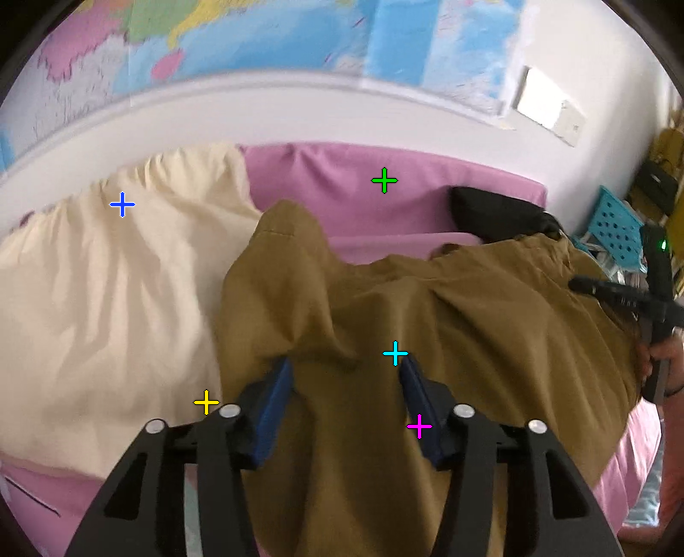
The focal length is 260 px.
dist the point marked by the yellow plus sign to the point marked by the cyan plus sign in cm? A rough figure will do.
8
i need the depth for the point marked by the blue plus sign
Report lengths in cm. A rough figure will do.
10
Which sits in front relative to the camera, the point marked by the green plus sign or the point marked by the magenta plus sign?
point marked by the magenta plus sign
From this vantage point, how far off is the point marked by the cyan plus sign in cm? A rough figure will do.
10
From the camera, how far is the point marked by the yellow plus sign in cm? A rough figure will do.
9
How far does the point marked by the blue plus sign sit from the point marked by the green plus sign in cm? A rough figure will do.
26
